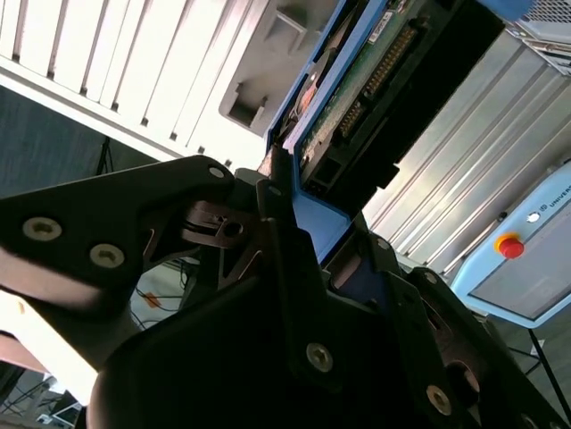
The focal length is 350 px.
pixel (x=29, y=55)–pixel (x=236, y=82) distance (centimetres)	25
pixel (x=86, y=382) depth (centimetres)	6
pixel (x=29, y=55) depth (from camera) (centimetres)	41
